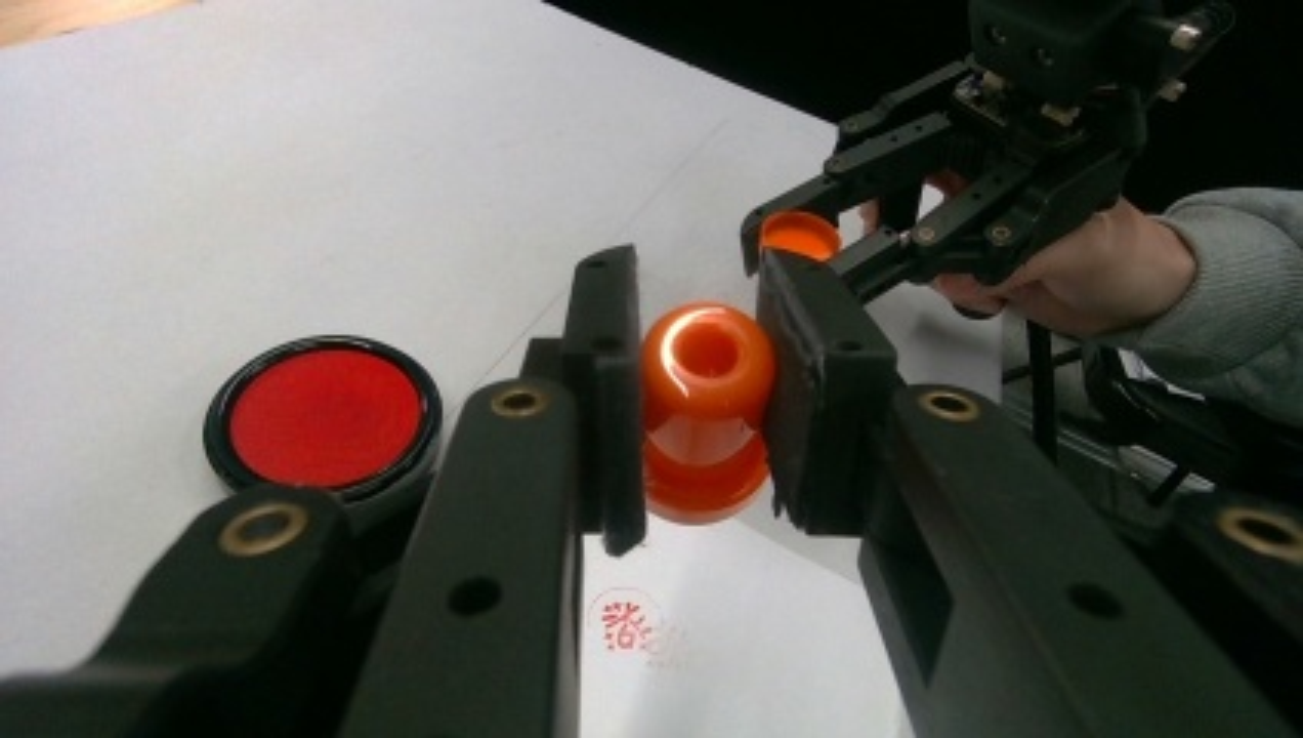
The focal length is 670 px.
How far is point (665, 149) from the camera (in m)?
0.407
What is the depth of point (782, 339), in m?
0.095
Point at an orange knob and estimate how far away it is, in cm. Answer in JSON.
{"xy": [708, 355], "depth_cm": 10.1}
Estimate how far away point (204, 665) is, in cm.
4.3
